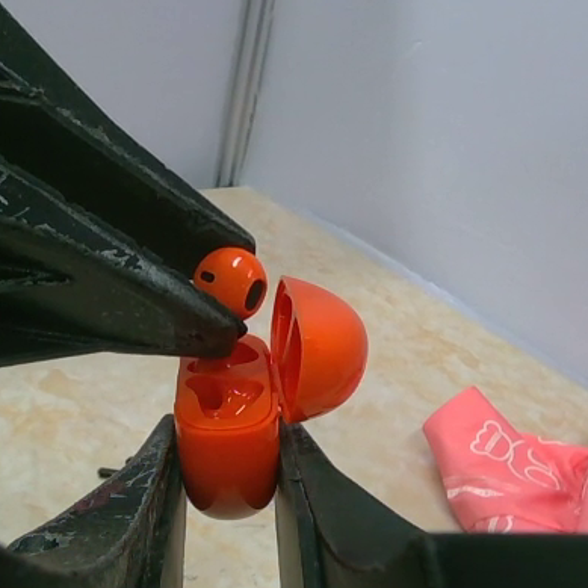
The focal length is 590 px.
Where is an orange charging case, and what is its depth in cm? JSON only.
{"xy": [233, 398], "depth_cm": 12.1}
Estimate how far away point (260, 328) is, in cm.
57.2
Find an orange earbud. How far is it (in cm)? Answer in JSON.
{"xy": [230, 272], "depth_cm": 11.7}
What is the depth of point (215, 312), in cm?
11.4
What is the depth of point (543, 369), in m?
0.619
